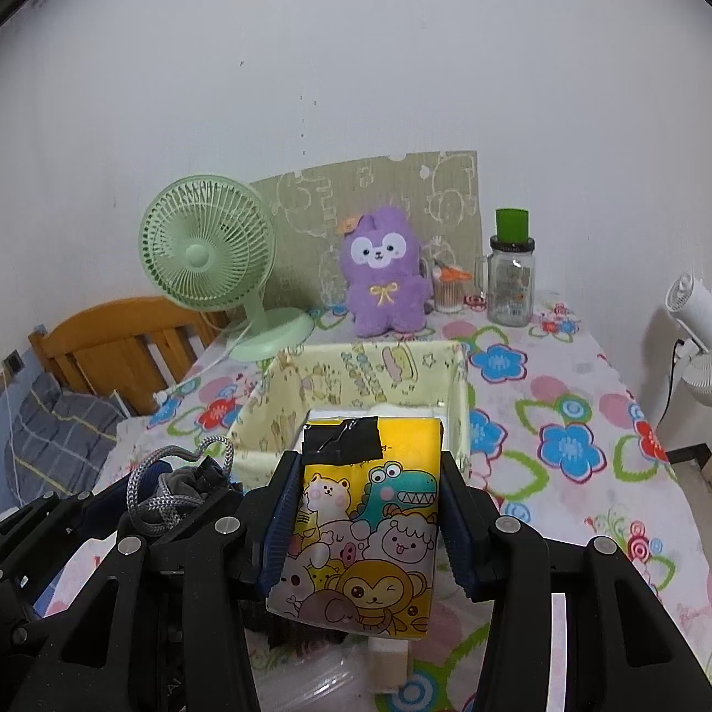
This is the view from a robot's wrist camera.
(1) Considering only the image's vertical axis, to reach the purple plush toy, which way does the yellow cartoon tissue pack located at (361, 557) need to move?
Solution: up
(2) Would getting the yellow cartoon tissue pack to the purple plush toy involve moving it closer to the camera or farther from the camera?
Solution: farther
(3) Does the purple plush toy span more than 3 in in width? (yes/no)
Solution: yes
